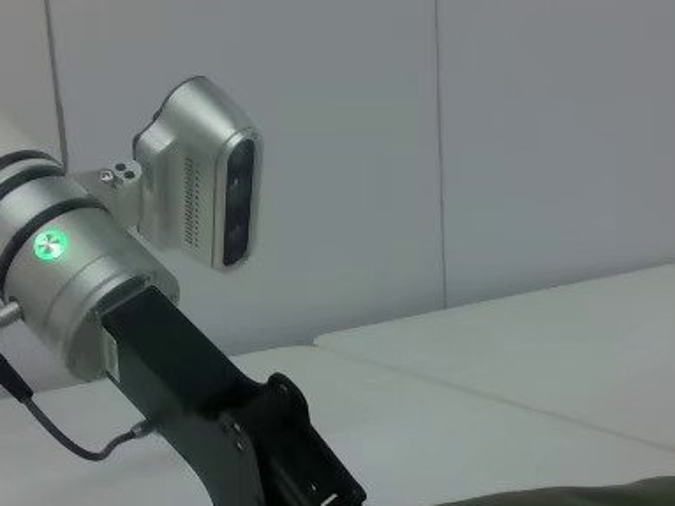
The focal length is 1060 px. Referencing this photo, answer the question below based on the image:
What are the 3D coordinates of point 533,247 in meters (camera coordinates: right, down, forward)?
(0.205, -0.005, 1.133)

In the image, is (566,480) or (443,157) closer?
(566,480)

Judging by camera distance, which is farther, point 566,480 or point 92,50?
point 92,50

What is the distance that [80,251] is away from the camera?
1.398ft

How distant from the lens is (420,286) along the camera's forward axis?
1057 millimetres

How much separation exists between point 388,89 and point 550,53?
19.8cm

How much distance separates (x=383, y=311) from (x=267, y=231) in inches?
6.15

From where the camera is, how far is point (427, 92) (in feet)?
3.371

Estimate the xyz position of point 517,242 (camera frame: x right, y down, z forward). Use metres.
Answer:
(0.186, -0.011, 1.119)

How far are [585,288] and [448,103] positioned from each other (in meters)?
0.253

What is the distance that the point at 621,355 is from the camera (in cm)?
85.6

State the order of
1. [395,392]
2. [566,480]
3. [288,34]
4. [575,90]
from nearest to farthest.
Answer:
[566,480]
[395,392]
[288,34]
[575,90]

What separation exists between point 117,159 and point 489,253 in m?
0.416

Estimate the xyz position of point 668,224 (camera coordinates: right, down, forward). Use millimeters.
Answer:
(372, -31, 1231)

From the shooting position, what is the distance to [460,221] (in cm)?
107.5

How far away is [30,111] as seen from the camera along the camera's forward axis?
823mm

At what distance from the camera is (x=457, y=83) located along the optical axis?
1.043 meters

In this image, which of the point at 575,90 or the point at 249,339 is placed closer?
the point at 249,339

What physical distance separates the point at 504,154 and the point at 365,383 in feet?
1.228

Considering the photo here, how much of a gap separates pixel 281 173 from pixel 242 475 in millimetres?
586

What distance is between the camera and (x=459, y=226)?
107.4 cm

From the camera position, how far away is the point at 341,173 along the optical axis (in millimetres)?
987

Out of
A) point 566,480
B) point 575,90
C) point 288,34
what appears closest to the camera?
point 566,480
